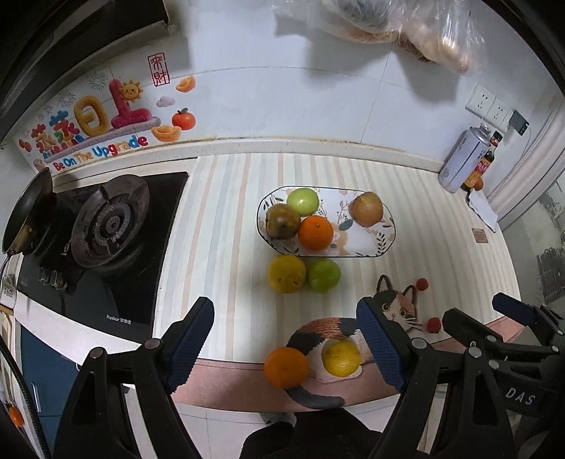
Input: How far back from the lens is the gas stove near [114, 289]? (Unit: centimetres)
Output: I'd estimate 33.6 cm.
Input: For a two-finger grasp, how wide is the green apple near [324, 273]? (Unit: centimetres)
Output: 5.7 cm, roughly.
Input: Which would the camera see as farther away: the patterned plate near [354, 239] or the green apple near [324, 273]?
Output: The patterned plate, it's more distant.
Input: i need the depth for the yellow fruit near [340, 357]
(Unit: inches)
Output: The yellow fruit near [340, 357] sits about 10.7 in away.
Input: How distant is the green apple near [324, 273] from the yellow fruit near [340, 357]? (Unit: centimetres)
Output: Approximately 13.3 cm.
